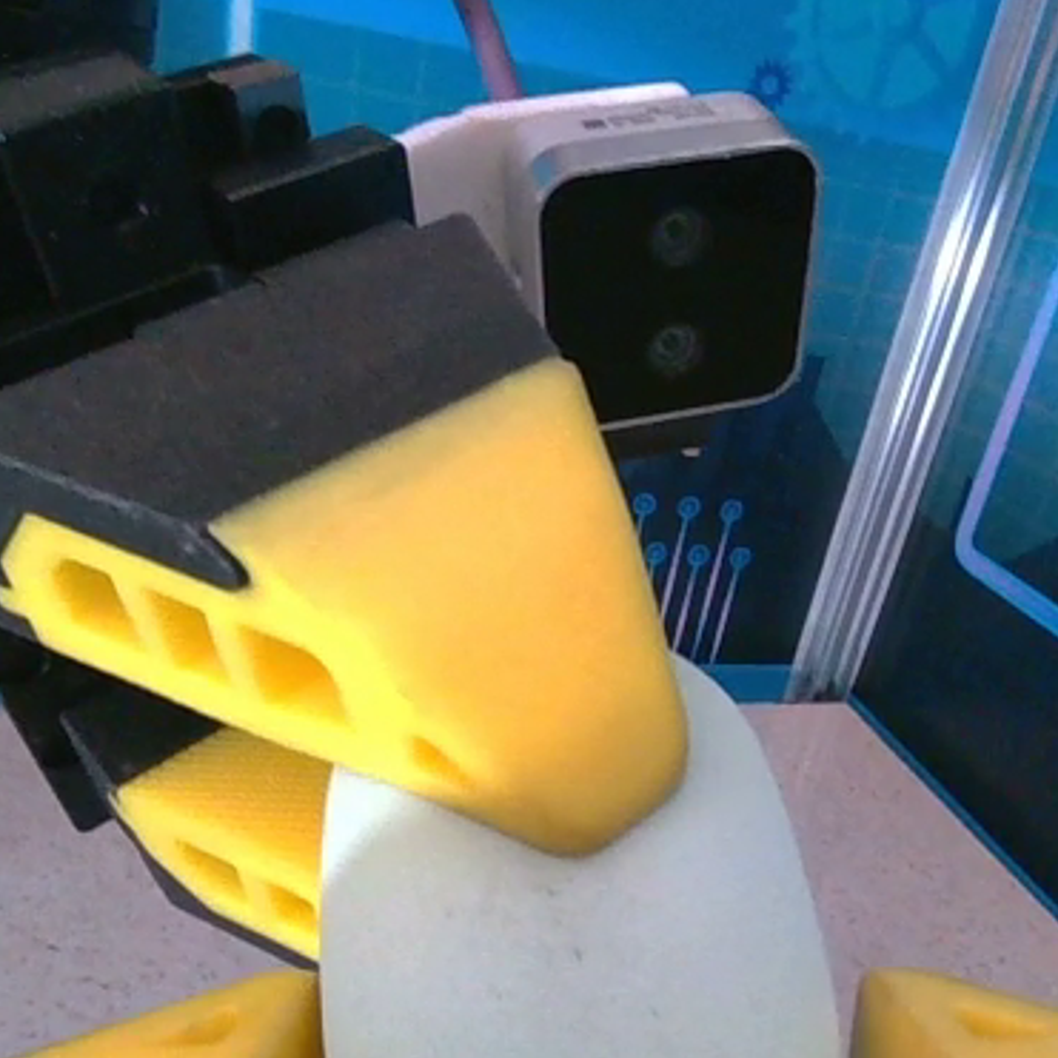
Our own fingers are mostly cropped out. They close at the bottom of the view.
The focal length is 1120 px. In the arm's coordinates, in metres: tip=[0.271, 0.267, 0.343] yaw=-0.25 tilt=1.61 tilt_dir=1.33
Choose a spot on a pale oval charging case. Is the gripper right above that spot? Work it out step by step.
Pale oval charging case: pixel (574, 916)
Where the gripper would land: (594, 1027)
Offset right in the image: about -0.005 m
Offset up in the image: about -0.001 m
Image right, in the arm's axes = (cos(yaw), sin(yaw)) = (cos(-0.25), sin(-0.25)) = (0.969, -0.247)
Image up, in the arm's axes = (-sin(yaw), cos(yaw)) = (0.247, 0.969)
Move = offset right * image right + offset up * image up = -0.005 * (0.969, -0.247) + (-0.001) * (0.247, 0.969) = (-0.005, 0.000) m
New position = tip + move = (0.271, 0.267) + (-0.005, 0.000) = (0.266, 0.267) m
Distance to move = sqrt((-0.005)^2 + 0.000^2) = 0.005 m
Lined up (within 0.02 m)? 0.005 < 0.02, so yes
